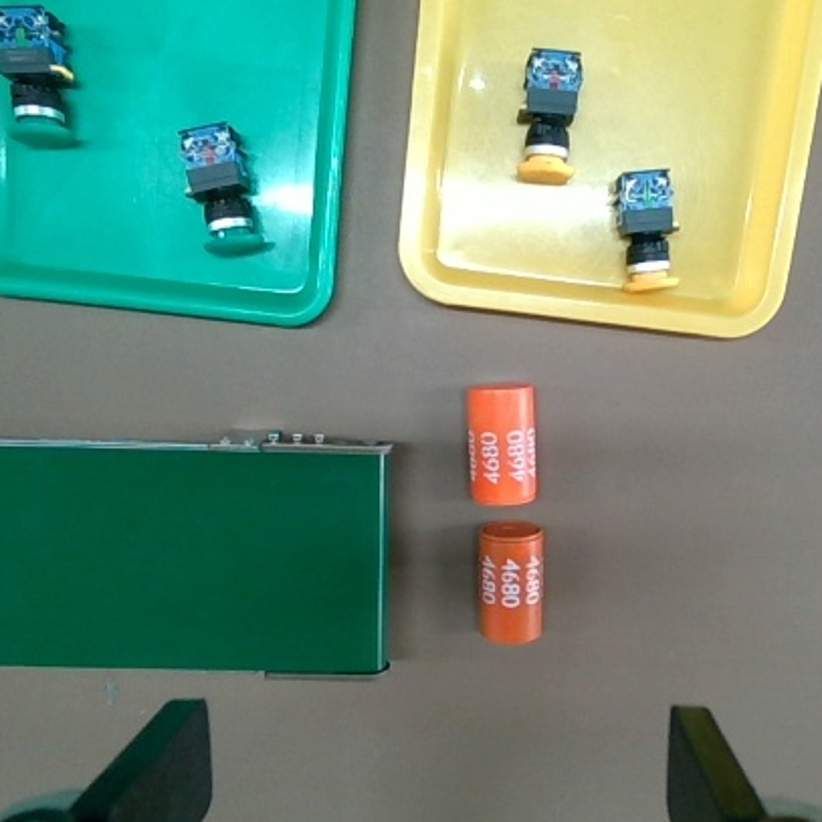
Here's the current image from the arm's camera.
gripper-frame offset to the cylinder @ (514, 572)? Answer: Right 25 mm, down 77 mm, forward 376 mm
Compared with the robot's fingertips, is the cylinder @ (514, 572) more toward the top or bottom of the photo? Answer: Top
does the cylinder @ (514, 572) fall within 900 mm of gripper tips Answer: Yes
